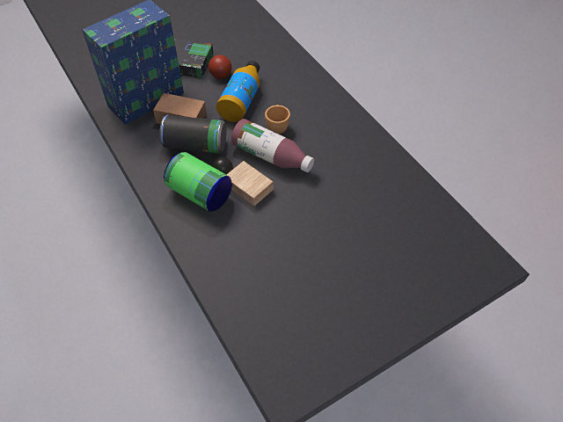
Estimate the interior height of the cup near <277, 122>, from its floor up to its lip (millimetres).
35

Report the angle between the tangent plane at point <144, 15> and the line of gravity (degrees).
90

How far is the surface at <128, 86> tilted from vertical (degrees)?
0

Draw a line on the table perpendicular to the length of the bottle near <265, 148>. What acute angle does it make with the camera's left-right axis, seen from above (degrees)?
58

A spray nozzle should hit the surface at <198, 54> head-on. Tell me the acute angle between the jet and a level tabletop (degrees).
90

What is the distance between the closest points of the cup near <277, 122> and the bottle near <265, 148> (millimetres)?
20

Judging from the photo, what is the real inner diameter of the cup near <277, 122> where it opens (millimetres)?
45

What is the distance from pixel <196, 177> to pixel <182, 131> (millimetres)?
133

